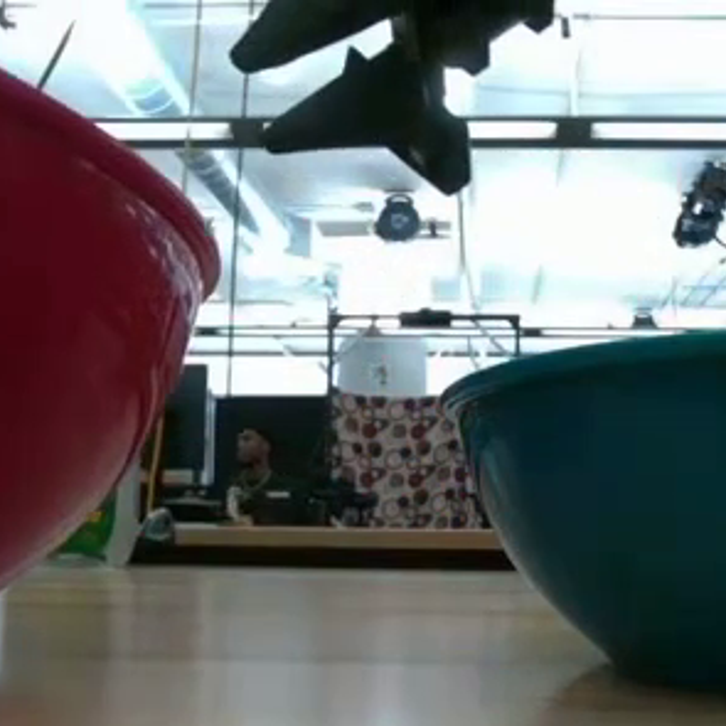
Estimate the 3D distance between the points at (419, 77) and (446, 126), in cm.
3.6
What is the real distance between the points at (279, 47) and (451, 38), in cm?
9.5
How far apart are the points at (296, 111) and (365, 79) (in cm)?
3.8
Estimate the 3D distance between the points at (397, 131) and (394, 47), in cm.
5.2
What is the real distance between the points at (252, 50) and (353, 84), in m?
0.068
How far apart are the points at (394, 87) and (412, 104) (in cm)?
1.4
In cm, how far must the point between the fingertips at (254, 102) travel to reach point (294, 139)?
2.3
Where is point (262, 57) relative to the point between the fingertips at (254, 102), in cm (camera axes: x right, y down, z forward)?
0.9, -0.8, -2.2
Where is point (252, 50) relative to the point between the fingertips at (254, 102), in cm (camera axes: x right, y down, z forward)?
0.5, -1.0, -2.2
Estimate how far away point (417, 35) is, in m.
0.360
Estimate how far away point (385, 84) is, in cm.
36.9
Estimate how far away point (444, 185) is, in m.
0.410
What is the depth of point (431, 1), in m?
0.337
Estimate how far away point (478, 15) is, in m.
0.342
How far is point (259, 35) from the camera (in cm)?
30.7
